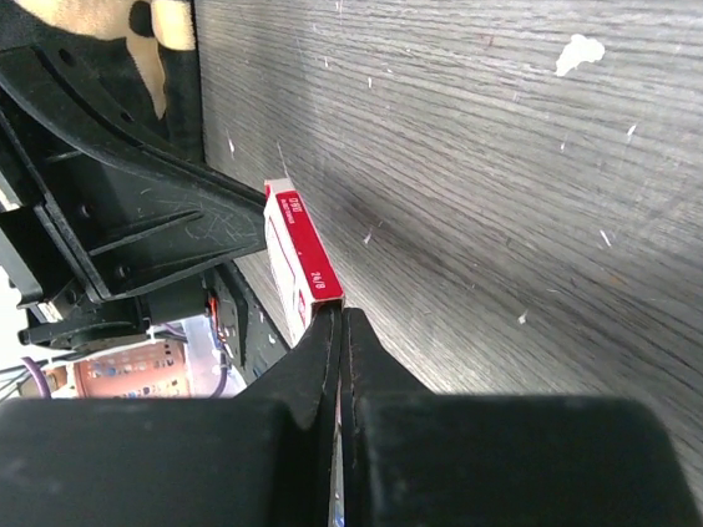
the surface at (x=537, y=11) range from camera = 10 cm
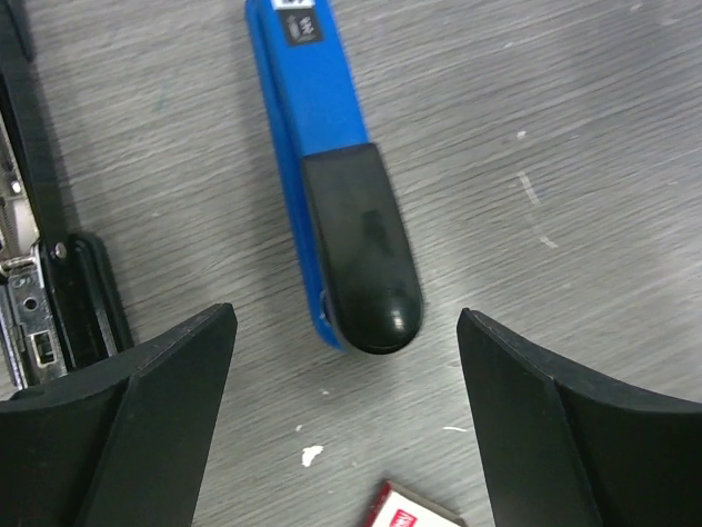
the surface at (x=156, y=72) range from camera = 18 cm
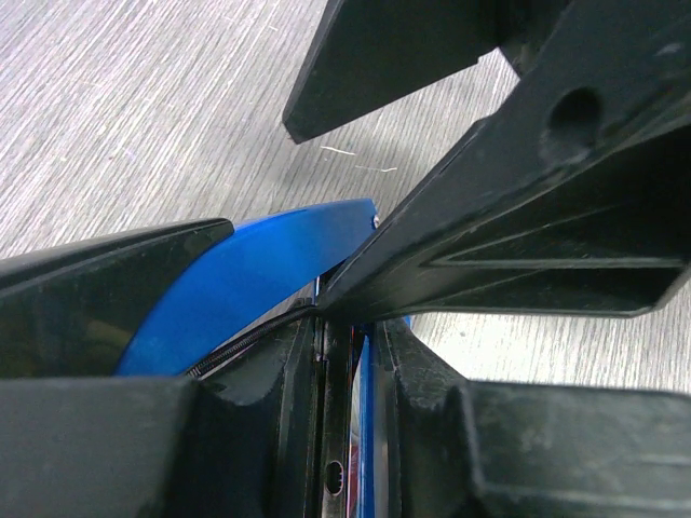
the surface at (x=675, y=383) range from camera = 19 cm
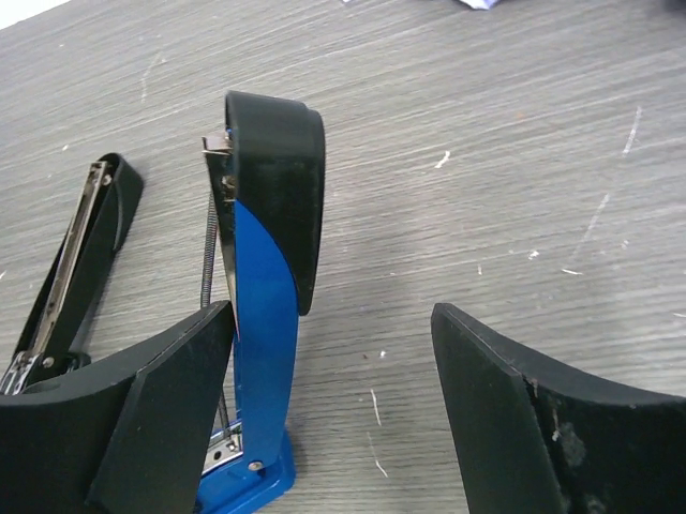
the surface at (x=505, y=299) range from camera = 20 cm
